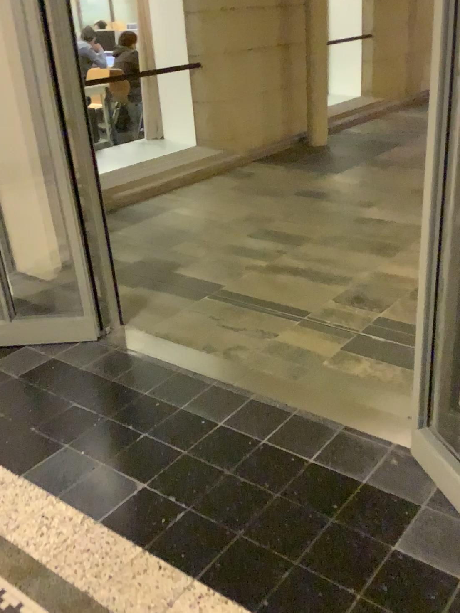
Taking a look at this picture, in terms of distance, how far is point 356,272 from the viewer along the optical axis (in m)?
3.71

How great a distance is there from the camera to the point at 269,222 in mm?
4661

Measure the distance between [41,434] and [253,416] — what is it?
31.8 inches

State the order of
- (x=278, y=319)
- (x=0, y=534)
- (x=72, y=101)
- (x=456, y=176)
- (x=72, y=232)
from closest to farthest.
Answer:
(x=456, y=176) < (x=0, y=534) < (x=72, y=101) < (x=72, y=232) < (x=278, y=319)

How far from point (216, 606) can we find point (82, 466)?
0.80 metres

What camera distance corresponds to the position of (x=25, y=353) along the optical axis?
10.2 ft

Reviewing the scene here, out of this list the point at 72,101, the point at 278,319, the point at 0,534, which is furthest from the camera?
the point at 278,319

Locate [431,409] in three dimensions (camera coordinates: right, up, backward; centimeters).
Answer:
(70, -36, -228)

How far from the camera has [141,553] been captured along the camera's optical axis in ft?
6.34

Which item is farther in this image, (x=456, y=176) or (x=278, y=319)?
(x=278, y=319)

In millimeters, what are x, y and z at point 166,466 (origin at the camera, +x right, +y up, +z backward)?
(-221, -555, -2300)

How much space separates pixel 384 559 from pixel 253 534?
1.27 ft

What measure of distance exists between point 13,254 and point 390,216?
2.49m

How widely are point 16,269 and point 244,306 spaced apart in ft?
4.55

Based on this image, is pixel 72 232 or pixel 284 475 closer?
pixel 284 475

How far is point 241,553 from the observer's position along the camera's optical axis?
1900 millimetres

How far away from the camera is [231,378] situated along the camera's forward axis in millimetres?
2779

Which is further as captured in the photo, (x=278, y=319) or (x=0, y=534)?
(x=278, y=319)

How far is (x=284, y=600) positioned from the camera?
1.74 m

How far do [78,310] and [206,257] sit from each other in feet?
3.87

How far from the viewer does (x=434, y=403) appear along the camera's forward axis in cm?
227

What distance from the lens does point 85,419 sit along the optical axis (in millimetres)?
2598

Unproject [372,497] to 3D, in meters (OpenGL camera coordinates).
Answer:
(0.45, -0.60, -2.05)
